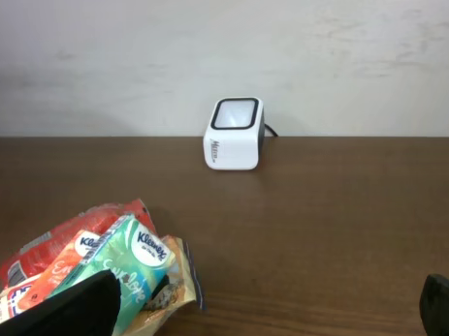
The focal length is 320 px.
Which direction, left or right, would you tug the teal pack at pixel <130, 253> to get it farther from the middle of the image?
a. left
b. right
a.
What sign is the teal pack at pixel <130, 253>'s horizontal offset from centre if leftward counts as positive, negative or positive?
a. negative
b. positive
b.
